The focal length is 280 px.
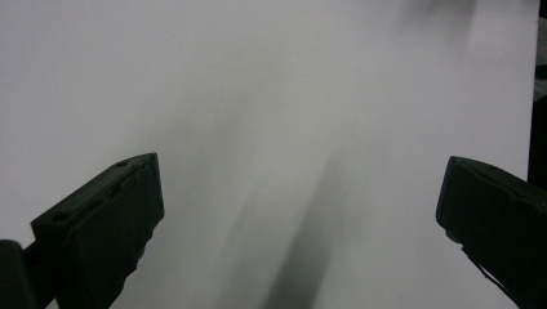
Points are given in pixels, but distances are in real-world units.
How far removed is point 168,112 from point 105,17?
0.282 ft

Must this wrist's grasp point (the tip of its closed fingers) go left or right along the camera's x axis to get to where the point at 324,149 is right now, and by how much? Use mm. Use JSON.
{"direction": "right", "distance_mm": 21}

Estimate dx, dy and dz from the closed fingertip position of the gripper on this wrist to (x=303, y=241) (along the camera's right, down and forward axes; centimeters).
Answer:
(0.6, 3.8, 3.4)

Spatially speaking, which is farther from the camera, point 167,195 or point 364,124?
point 364,124

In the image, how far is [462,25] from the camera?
230mm

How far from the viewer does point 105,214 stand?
64 millimetres

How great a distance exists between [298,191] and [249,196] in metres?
0.028

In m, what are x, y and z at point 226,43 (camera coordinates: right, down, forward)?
(-0.032, -0.076, 0.190)

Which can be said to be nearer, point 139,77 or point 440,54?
point 139,77

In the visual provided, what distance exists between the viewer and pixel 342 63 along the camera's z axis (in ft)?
0.647

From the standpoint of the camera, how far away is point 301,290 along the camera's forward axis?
138 millimetres

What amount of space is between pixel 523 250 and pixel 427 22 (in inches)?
8.62

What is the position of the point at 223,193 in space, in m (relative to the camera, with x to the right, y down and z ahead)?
(-0.027, 0.021, 0.151)

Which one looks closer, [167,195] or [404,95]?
[167,195]

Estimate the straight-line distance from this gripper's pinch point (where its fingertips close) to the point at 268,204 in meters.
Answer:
0.045

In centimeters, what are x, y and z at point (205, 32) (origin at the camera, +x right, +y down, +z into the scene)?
(-4.7, -8.4, 19.1)

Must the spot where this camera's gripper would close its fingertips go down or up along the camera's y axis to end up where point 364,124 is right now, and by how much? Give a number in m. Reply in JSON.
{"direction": "up", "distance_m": 0.027}

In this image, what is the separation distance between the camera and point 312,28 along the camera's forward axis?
206 millimetres

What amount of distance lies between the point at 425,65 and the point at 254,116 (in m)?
0.137

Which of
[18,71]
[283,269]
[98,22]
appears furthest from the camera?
[98,22]

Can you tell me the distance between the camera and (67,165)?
0.477 ft

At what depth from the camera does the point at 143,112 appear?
16.3 cm

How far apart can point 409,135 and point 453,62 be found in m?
0.083

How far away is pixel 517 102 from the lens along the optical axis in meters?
0.206

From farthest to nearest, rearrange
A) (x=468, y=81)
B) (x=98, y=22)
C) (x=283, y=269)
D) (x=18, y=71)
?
(x=468, y=81) > (x=98, y=22) > (x=18, y=71) > (x=283, y=269)

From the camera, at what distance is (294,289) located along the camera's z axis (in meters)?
0.138

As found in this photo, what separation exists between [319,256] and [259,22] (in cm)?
16.2
